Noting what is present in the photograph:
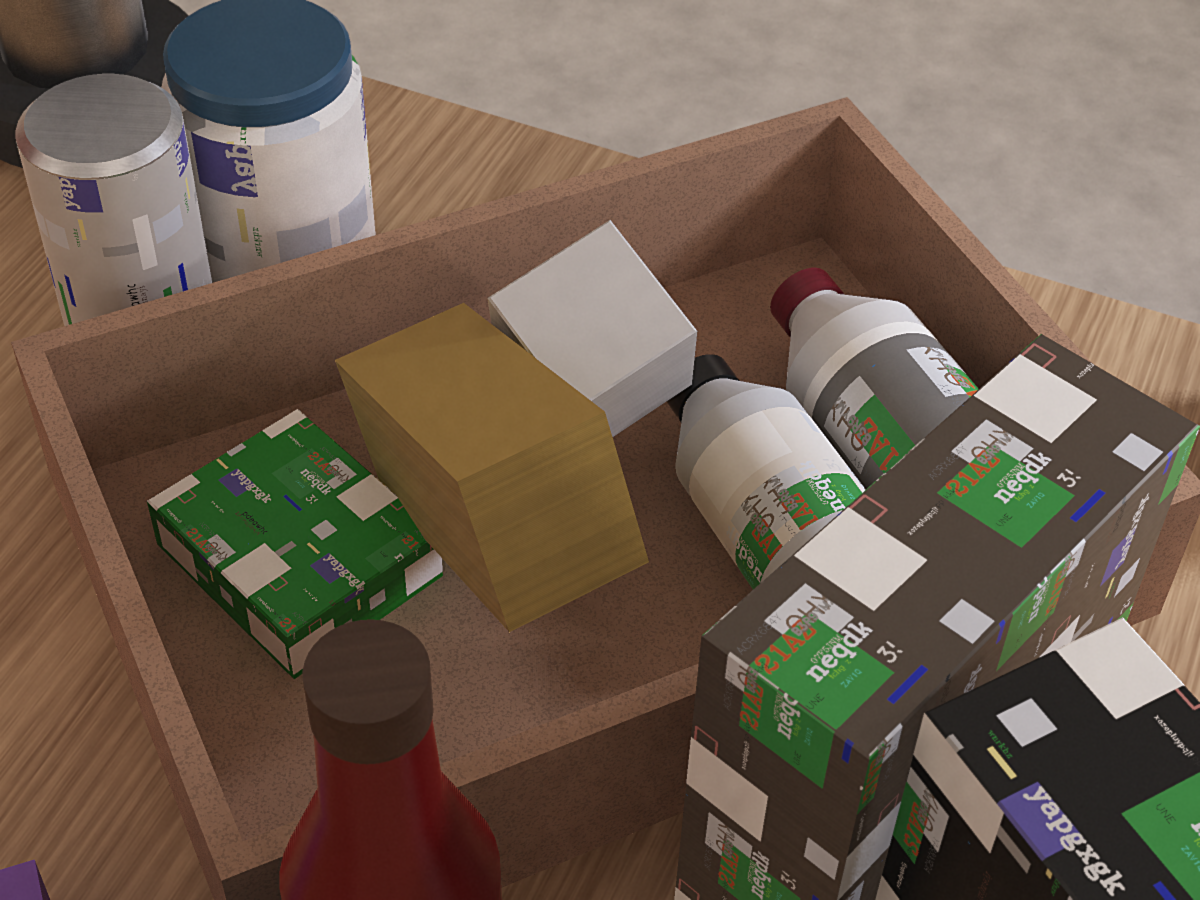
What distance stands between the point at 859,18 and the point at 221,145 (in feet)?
4.747

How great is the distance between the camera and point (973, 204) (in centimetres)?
190.4

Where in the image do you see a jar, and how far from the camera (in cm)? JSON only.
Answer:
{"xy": [271, 131], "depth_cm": 78.7}

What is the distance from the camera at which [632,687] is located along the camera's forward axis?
2.359 feet

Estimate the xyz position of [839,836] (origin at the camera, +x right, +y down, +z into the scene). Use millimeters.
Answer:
(64, 103, 501)

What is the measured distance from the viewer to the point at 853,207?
858 mm

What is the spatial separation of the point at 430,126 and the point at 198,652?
338 millimetres

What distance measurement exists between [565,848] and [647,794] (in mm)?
35

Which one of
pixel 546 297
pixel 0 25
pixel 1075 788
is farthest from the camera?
pixel 0 25

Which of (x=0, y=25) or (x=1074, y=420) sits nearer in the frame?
(x=1074, y=420)

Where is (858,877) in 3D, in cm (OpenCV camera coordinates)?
(7.2, 11.9, 52.6)

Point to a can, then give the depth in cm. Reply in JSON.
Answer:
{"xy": [112, 194], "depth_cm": 74.4}

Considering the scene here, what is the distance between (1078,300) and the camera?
87.5 cm

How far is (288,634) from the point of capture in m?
0.698

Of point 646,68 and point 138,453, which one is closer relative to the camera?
point 138,453

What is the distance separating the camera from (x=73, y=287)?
78.5 cm

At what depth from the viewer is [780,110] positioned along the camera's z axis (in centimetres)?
200.1

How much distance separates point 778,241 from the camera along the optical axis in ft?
2.901

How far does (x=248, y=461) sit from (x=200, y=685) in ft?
0.309
